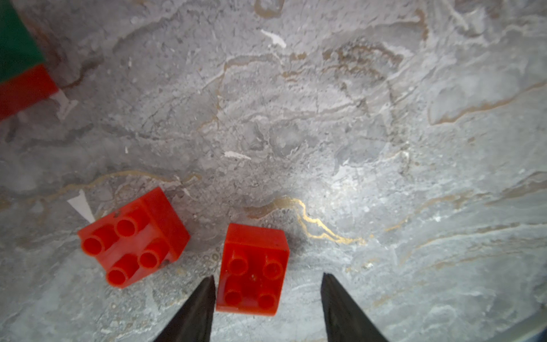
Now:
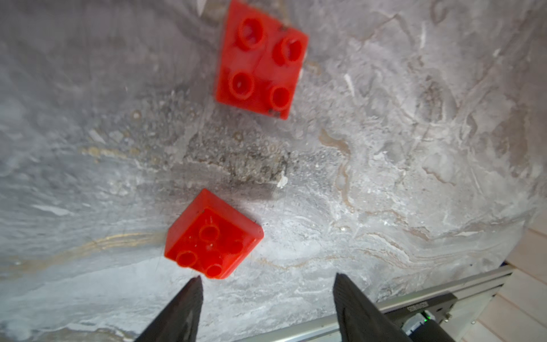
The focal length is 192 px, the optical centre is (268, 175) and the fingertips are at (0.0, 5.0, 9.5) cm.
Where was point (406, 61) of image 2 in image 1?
[280, 75]
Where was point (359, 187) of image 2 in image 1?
[346, 217]
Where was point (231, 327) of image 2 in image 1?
out of view
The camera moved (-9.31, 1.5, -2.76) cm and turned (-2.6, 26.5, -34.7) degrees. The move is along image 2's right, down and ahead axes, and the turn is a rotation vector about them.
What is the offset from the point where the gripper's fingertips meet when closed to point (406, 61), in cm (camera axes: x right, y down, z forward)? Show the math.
In image 1: (280, 75)
Lens distortion: small
Corrected for the turn = (280, 75) rotated by (2.6, -26.5, 34.7) degrees = (254, 62)
Disparity in x = 254 − 406 = -152 px
Pixels from centre = 254 − 268 = -14 px
Depth = (focal length × move right − pixels from centre × move ahead) ÷ disparity = (192 × (-9.31) − (-14) × (-2.76)) ÷ (-152) = (-1787.52 − 38.64) ÷ (-152) = -1826.16 ÷ (-152) = 12.0 cm
Right of the camera ≈ 8.7 cm
Down from the camera ≈ -6.7 cm
From the fingertips = (right, down, depth) − fingertips = (8.7, -6.7, 12.0) − (0.0, 5.0, 9.5) = (8.7, -11.7, 2.5) cm
Would closing now pinch that exact spot? no
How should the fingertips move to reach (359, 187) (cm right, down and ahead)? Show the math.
In image 1: (346, 217)
Lens distortion: small
Corrected for the turn = (346, 217) rotated by (2.6, -26.5, 34.7) degrees = (225, 216)
Disparity in x = 225 − 359 = -134 px
Pixels from centre = 225 − 268 = -43 px
Depth = (focal length × move right − pixels from centre × move ahead) ÷ disparity = (192 × (-9.31) − (-43) × (-2.76)) ÷ (-134) = (-1787.52 − 118.68) ÷ (-134) = -1906.2 ÷ (-134) = 14.2 cm
Right of the camera = (x − centre x) × depth ÷ focal length = (359 − 268) × 14.2 ÷ 192 = 6.7 cm
Down from the camera = (y − centre y) × depth ÷ focal length = (187 − 175) × 14.2 ÷ 192 = 0.9 cm
From the fingertips = (right, down, depth) − fingertips = (6.7, 0.9, 14.2) − (0.0, 5.0, 9.5) = (6.7, -4.1, 4.7) cm
Would closing now pinch that exact spot? no
